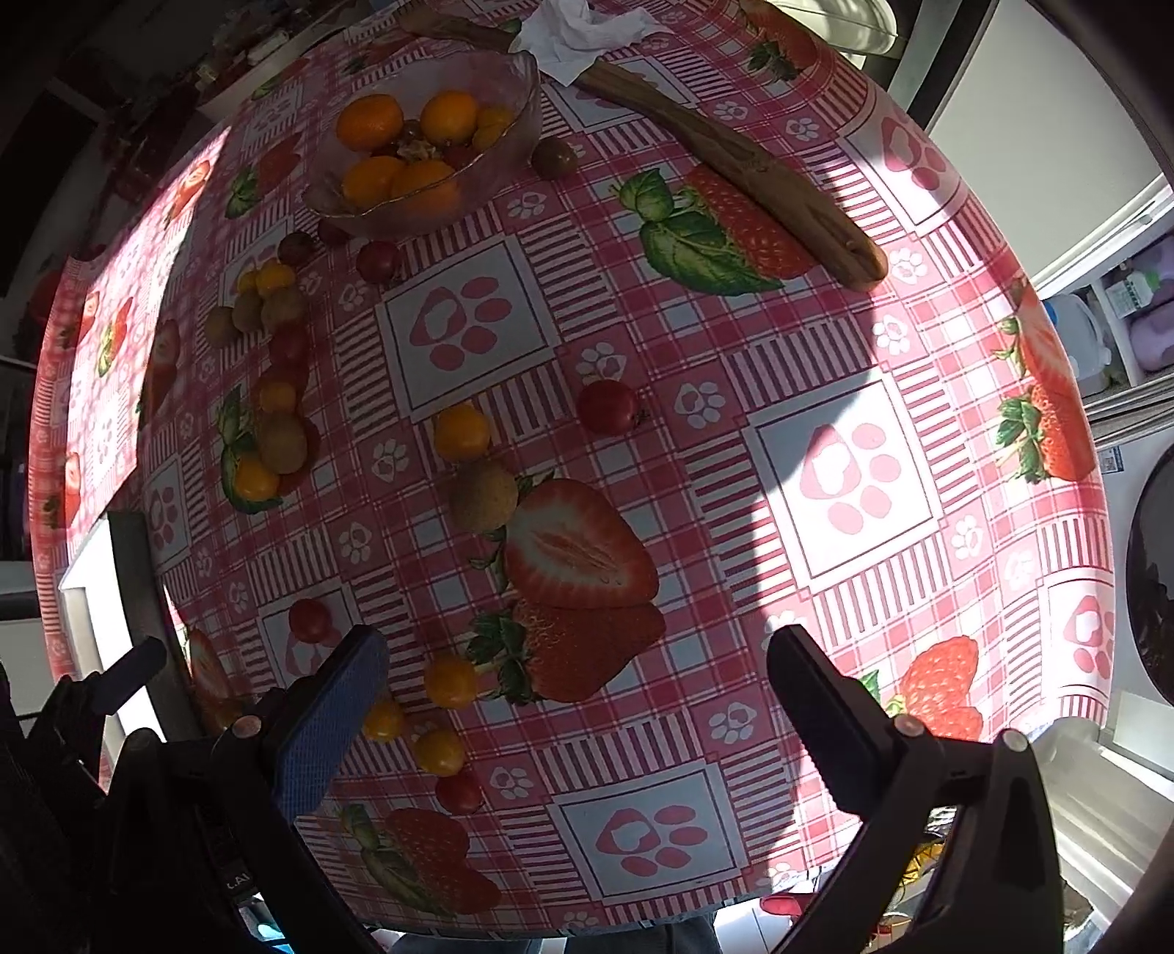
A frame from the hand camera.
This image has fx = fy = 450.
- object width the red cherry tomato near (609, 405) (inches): 0.9
